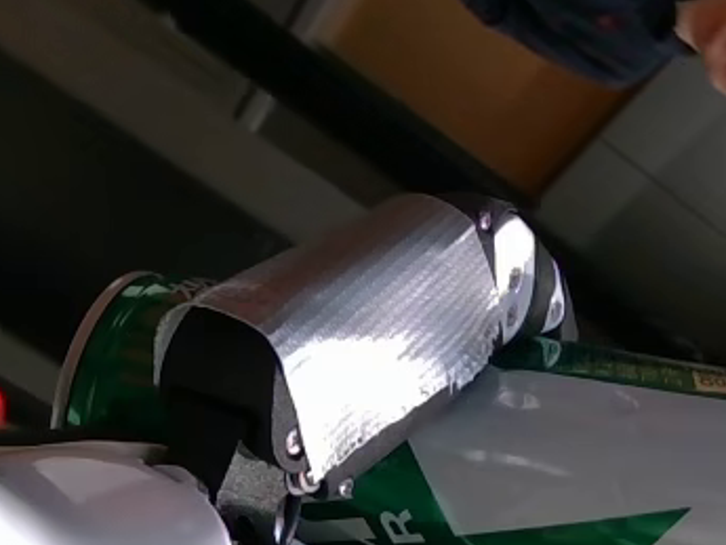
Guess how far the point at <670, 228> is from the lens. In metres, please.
2.54
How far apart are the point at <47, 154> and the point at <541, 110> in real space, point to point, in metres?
1.42
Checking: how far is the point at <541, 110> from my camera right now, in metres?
2.46
